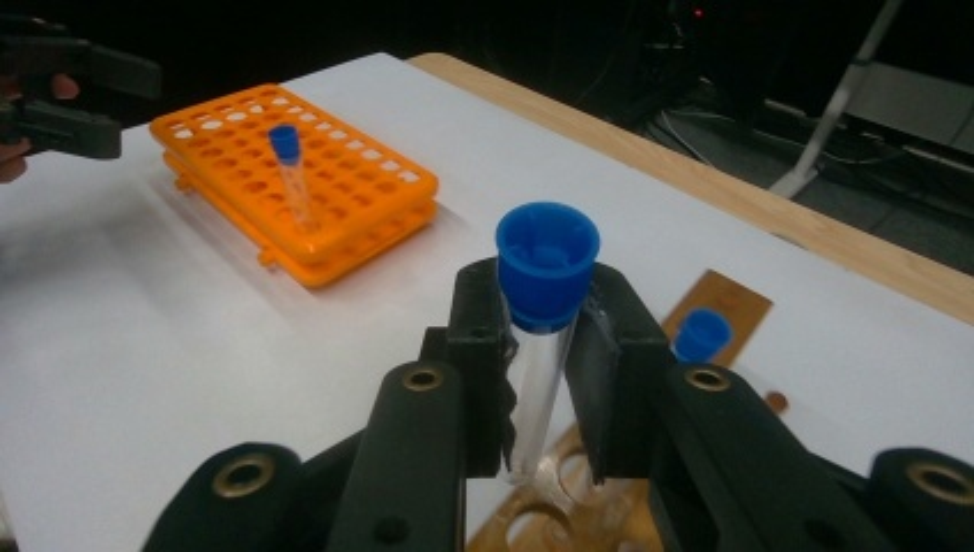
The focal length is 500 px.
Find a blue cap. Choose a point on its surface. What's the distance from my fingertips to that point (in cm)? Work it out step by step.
Where the fingertips would meet: at (525, 304), depth ≈ 11.2 cm
Blue cap: at (704, 332), depth ≈ 17.7 cm
Forward = object depth − fingertip depth = 17.7 − 11.2 = 6.5 cm
Right of the fingertips ≈ 6.9 cm
Down from the fingertips ≈ 1.4 cm
Straight-line distance = √(forward² + right² + down²) = √(6.5² + 6.9² + 1.4²) = 9.6 cm
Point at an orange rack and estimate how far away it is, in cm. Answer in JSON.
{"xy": [370, 189], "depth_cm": 36.6}
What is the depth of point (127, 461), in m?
0.263
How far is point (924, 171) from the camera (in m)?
1.667
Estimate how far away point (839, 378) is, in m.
0.315
